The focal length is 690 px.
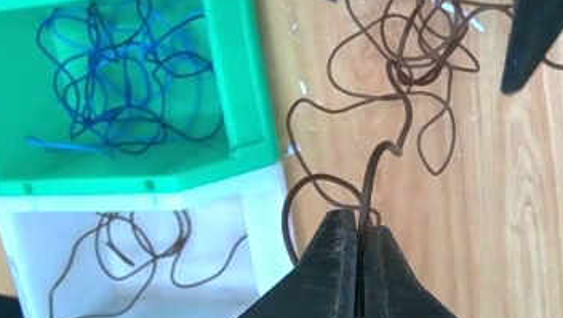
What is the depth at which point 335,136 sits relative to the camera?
0.432 m

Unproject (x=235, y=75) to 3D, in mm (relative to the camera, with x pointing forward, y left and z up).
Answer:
(402, 25, 48)

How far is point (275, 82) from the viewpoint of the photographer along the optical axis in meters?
0.438

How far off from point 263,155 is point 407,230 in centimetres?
10.3

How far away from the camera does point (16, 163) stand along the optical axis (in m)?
0.459

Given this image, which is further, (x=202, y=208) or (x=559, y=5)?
(x=202, y=208)

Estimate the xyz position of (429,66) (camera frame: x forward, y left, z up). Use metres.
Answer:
(0.393, -0.086, 0.054)

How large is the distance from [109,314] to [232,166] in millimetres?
168

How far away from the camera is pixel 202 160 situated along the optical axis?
0.410m

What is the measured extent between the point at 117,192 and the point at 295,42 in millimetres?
137

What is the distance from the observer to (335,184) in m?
0.442

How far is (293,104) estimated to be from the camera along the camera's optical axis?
437 millimetres

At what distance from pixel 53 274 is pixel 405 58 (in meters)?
0.277

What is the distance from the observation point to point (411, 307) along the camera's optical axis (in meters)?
0.092

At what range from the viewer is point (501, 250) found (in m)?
0.408

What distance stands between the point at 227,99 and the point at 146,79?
0.086 meters

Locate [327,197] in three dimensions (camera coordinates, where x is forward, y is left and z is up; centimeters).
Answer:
(44.7, -3.0, -2.5)

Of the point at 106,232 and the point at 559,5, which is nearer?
the point at 559,5

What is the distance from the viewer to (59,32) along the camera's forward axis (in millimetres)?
486
